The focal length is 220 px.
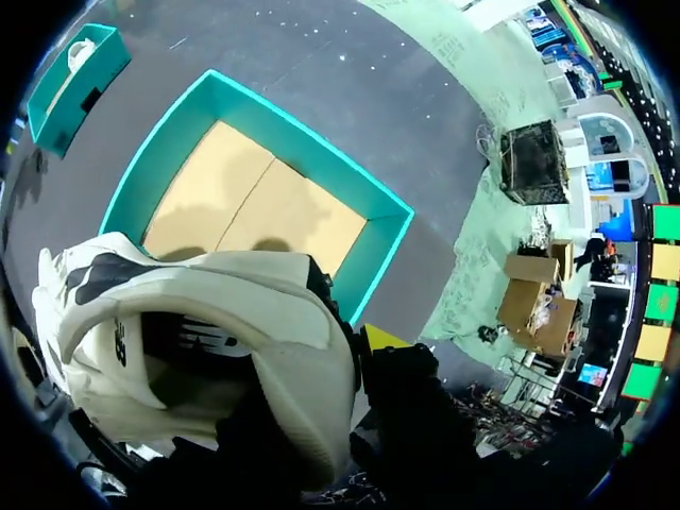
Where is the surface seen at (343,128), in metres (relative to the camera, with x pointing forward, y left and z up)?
(1.212, 0.006, 0.691)

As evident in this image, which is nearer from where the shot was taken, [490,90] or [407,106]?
[407,106]

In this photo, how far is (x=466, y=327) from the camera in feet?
5.421

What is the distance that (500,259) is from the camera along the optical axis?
5.900 feet

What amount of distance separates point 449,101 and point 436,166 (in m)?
0.735

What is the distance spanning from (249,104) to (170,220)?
0.238 metres

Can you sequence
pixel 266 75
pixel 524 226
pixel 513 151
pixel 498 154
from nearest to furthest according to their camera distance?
pixel 266 75, pixel 513 151, pixel 498 154, pixel 524 226

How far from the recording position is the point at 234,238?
35.3 centimetres

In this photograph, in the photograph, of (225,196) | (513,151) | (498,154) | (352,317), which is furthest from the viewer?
(498,154)

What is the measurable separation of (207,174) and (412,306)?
0.508 metres

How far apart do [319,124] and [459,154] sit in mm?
1138

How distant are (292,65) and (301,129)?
4.316 ft

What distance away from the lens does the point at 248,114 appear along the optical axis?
0.269m

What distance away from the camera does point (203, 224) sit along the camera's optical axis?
1.088ft

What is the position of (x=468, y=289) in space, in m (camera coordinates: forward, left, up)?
(1.624, -1.009, -0.367)

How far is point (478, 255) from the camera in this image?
1.653m

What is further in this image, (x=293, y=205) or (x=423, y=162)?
(x=423, y=162)

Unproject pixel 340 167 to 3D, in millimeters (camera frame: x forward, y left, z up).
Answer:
(297, 6, 106)

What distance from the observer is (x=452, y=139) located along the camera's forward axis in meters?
1.515

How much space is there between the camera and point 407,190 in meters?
1.376

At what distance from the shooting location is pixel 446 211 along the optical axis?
150.1 cm

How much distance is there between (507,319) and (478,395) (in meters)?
1.063
